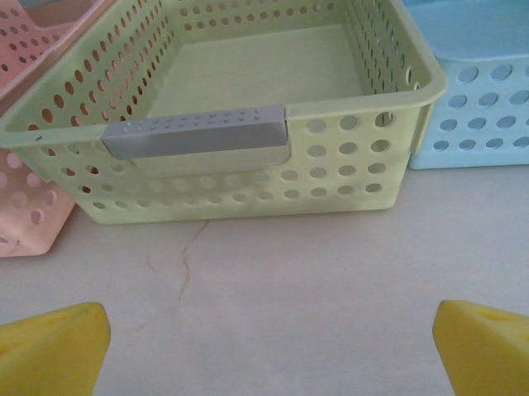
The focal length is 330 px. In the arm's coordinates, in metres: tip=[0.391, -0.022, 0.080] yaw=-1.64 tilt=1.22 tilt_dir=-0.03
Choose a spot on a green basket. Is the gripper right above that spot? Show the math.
Green basket: at (231, 177)
Spot straight below the gripper: (287, 381)
Error right in the image ≈ -0.022 m
Error up in the image ≈ 0.085 m
Image right, in the arm's axes = (cos(yaw), sin(yaw)) = (cos(-1.64), sin(-1.64)) = (-0.069, -0.998)
Image up, in the arm's axes = (-sin(yaw), cos(yaw)) = (0.998, -0.069)
Move = error right · image right + error up · image up = -0.022 · (-0.069, -0.998) + 0.085 · (0.998, -0.069) = (0.086, 0.016) m
Target = tip + move = (0.391, -0.022) + (0.086, 0.016) = (0.477, -0.006) m
Distance to move = √(0.086² + 0.016²) = 0.087 m
Lined up (within 0.02 m)? 0.087 ≥ 0.02, so no
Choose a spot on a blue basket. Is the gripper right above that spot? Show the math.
Blue basket: at (472, 124)
Spot straight below the gripper: (287, 381)
Error right in the image ≈ 0.113 m
Error up in the image ≈ 0.115 m
Image right, in the arm's axes = (cos(yaw), sin(yaw)) = (cos(-1.64), sin(-1.64)) = (-0.069, -0.998)
Image up, in the arm's axes = (-sin(yaw), cos(yaw)) = (0.998, -0.069)
Move = error right · image right + error up · image up = 0.113 · (-0.069, -0.998) + 0.115 · (0.998, -0.069) = (0.107, -0.121) m
Target = tip + move = (0.391, -0.022) + (0.107, -0.121) = (0.498, -0.143) m
Distance to move = √(0.107² + (-0.121)²) = 0.162 m
Lined up (within 0.02 m)? 0.162 ≥ 0.02, so no
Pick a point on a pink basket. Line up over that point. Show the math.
Pink basket: at (33, 207)
Spot straight below the gripper: (287, 381)
Error right in the image ≈ -0.143 m
Error up in the image ≈ 0.088 m
Image right, in the arm's axes = (cos(yaw), sin(yaw)) = (cos(-1.64), sin(-1.64)) = (-0.069, -0.998)
Image up, in the arm's axes = (-sin(yaw), cos(yaw)) = (0.998, -0.069)
Move = error right · image right + error up · image up = -0.143 · (-0.069, -0.998) + 0.088 · (0.998, -0.069) = (0.098, 0.137) m
Target = tip + move = (0.391, -0.022) + (0.098, 0.137) = (0.489, 0.115) m
Distance to move = √(0.098² + 0.137²) = 0.168 m
Already lined up (within 0.02 m)? 0.168 ≥ 0.02, so no
